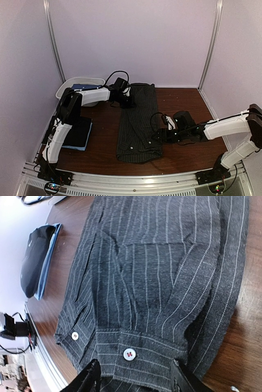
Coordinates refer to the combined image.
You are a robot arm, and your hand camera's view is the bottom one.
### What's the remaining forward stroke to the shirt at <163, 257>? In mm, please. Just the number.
52

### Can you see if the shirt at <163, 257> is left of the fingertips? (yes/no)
No.

